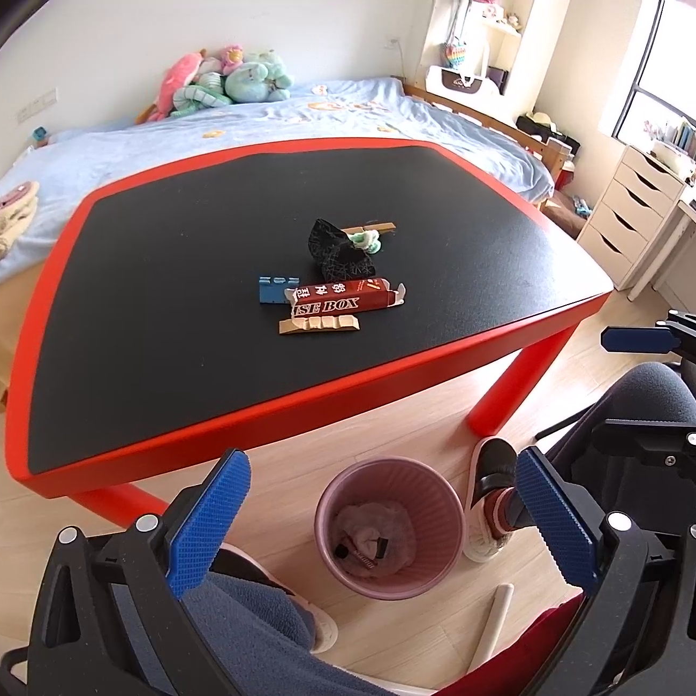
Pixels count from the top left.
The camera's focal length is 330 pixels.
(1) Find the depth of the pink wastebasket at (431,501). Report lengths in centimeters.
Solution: I'd estimate 49.2 cm.
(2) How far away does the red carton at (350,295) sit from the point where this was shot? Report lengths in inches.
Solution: I'd estimate 9.8 in.
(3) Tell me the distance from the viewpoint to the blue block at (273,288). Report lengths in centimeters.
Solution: It's roughly 24.2 cm from the lens.
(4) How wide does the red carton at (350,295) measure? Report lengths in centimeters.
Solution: I'd estimate 2.6 cm.
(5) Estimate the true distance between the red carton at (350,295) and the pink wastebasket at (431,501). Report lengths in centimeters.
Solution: About 37.9 cm.
